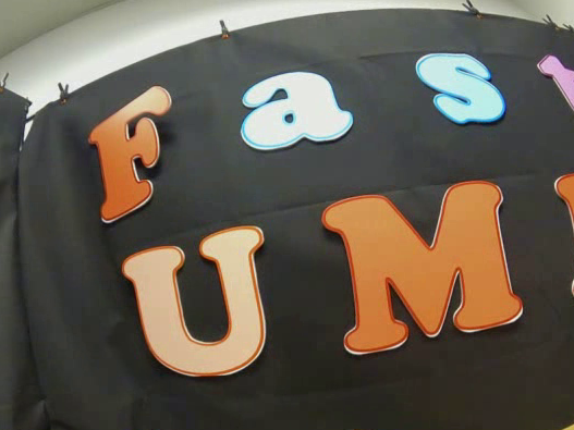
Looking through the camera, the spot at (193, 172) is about 30.0 inches away.
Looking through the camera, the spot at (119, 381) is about 25.4 inches away.
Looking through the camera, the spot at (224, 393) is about 23.7 inches away.
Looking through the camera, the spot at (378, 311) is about 23.6 inches away.
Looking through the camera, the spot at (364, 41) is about 31.8 inches away.
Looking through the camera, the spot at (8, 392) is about 20.2 inches away.
